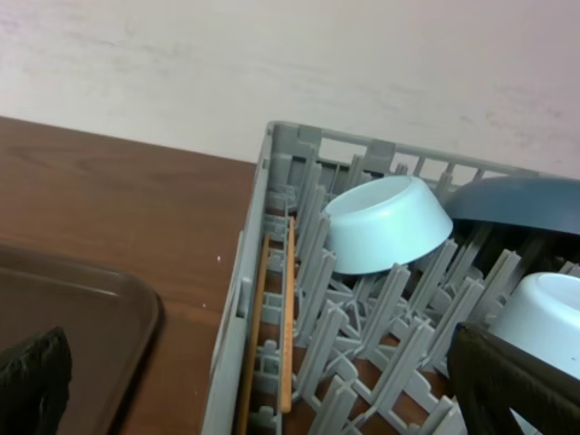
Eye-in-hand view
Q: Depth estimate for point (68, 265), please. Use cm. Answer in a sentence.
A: Its depth is about 31.5 cm.
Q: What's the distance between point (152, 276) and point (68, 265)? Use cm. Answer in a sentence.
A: They're about 7.2 cm apart.
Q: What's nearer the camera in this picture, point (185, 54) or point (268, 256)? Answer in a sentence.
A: Point (268, 256) is closer to the camera.
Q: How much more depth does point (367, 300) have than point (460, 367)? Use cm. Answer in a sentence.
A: It's 26.4 cm deeper.
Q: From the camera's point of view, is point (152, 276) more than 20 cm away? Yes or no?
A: Yes
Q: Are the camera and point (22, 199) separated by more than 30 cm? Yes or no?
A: Yes
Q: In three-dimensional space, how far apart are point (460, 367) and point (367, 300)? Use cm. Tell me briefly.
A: Roughly 26.8 cm in a straight line.
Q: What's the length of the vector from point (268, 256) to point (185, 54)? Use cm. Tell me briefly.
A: 32.9 cm or so.
